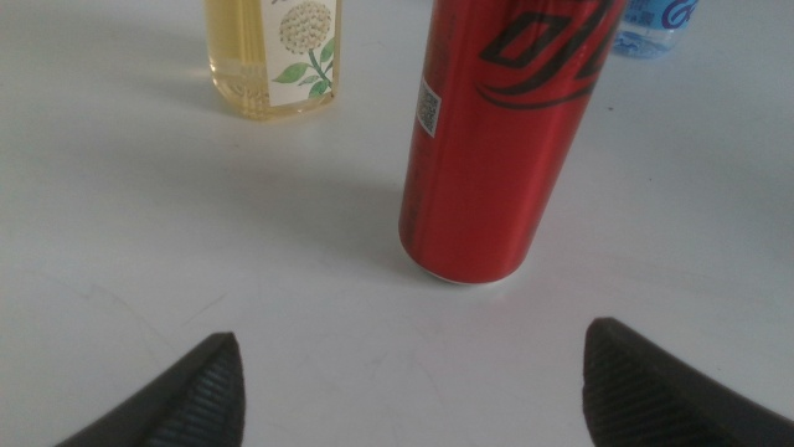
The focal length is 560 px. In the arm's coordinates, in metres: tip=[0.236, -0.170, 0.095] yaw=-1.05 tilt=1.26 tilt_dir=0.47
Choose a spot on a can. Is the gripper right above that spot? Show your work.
Can: at (504, 137)
Where the gripper would land: below the image
Error right in the image ≈ 0.032 m
Error up in the image ≈ 0.086 m
Image right, in the arm's axes = (cos(yaw), sin(yaw)) = (cos(-1.05), sin(-1.05)) = (0.498, -0.867)
Image up, in the arm's axes = (-sin(yaw), cos(yaw)) = (0.867, 0.498)
Move = error right * image right + error up * image up = 0.032 * (0.498, -0.867) + 0.086 * (0.867, 0.498) = (0.090, 0.015) m
New position = tip + move = (0.236, -0.170) + (0.090, 0.015) = (0.326, -0.155) m
Length of the move = sqrt(0.090^2 + 0.015^2) = 0.091 m
Lined up (within 0.02 m)? 0.091 >= 0.02, so no
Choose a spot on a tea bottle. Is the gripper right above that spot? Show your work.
Tea bottle: at (274, 62)
Where the gripper would land: below the image
Error right in the image ≈ -0.060 m
Error up in the image ≈ 0.203 m
Image right, in the arm's axes = (cos(yaw), sin(yaw)) = (cos(-1.05), sin(-1.05)) = (0.498, -0.867)
Image up, in the arm's axes = (-sin(yaw), cos(yaw)) = (0.867, 0.498)
Move = error right * image right + error up * image up = -0.060 * (0.498, -0.867) + 0.203 * (0.867, 0.498) = (0.146, 0.153) m
New position = tip + move = (0.236, -0.170) + (0.146, 0.153) = (0.382, -0.017) m
Length of the move = sqrt(0.146^2 + 0.153^2) = 0.211 m
Lined up (within 0.02 m)? 0.211 >= 0.02, so no
